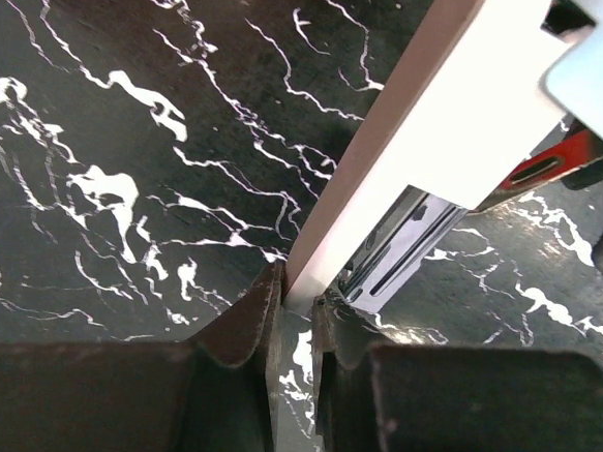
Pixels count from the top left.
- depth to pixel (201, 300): 225 millimeters
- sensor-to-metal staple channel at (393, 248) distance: 118 millimeters
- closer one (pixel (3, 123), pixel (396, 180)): pixel (396, 180)
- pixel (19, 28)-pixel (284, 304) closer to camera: pixel (284, 304)
